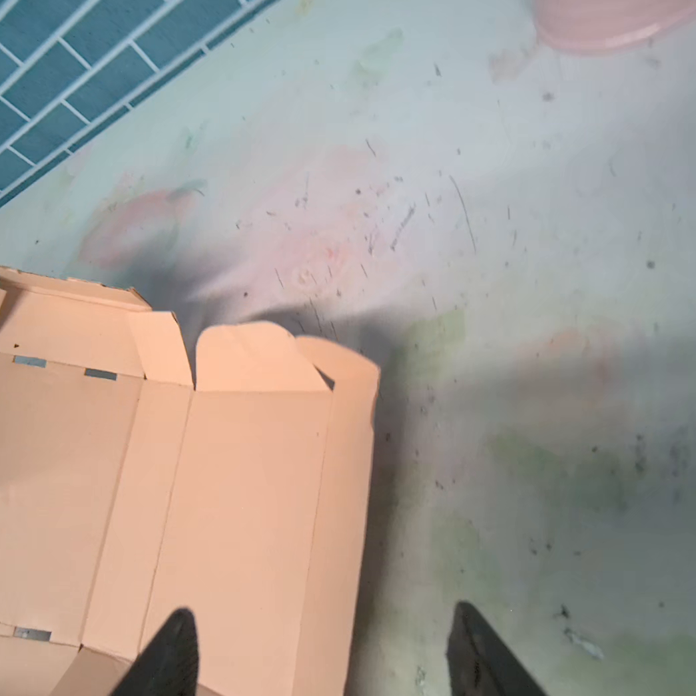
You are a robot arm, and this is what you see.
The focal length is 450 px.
[request] How much further along its pointing direction must the tool tip go to reach the level of the box near column 115, row 495? Measure in centimeters. Roughly is fine.
[reply] About 15 cm.
[request] sideways offset the box near column 115, row 495 vs gripper
Measure in centimeters. Roughly is fine.
[reply] 12 cm left.
